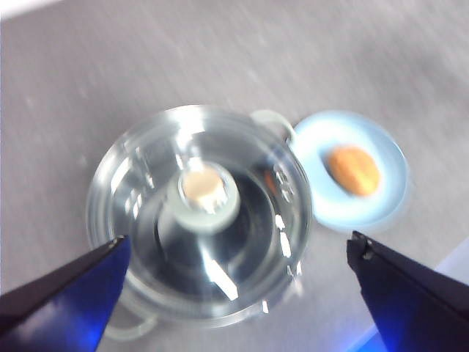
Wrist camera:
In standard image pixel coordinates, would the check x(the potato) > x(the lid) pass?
yes
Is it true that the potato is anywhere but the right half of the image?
no
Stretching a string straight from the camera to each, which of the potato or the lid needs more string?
the potato
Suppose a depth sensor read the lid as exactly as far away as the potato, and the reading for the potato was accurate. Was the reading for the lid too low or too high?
too high
